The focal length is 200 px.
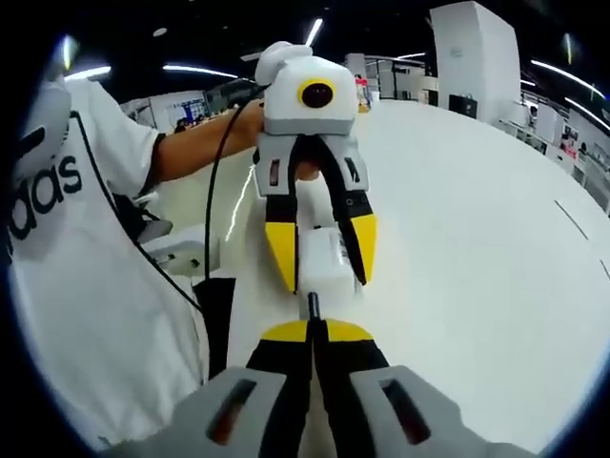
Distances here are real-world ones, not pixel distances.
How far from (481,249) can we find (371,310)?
13.6 centimetres

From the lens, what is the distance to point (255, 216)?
0.800 ft

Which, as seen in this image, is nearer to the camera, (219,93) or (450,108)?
(450,108)

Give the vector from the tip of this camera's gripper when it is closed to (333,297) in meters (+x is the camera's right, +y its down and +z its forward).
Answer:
(0.001, -0.010, 0.011)

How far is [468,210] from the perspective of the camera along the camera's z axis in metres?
0.201

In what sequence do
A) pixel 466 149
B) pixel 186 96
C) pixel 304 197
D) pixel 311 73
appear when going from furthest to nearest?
pixel 186 96 > pixel 466 149 > pixel 304 197 > pixel 311 73

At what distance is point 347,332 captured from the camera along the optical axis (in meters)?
0.090

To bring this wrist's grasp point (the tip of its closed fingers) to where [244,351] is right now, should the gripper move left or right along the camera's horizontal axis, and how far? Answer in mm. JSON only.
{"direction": "left", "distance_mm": 62}

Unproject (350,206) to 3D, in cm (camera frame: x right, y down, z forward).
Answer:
(2.6, -2.0, 15.3)

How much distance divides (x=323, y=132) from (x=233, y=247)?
133.9 cm

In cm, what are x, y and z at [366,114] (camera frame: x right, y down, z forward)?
(22.3, -52.2, 76.4)

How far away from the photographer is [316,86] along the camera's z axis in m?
0.115

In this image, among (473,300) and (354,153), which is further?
(354,153)

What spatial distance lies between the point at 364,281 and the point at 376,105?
4.426ft

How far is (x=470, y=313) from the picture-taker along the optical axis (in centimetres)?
11.1

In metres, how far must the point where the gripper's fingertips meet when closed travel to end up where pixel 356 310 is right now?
0.020

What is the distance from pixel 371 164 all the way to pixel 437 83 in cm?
354.4

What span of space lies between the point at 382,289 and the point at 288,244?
7.9 centimetres

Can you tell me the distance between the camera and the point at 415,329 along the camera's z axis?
0.116 m

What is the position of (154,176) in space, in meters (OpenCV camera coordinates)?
(-0.291, -0.103, 0.266)

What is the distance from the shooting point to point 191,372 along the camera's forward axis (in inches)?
7.02

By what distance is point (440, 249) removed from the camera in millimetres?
165

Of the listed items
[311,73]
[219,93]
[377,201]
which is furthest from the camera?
[219,93]

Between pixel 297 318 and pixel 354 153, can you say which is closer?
pixel 297 318

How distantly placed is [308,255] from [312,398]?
0.099 m

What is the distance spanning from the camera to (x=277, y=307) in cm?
14.6

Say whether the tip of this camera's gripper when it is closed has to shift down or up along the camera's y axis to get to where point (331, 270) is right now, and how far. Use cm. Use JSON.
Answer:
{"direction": "up", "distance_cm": 3.0}
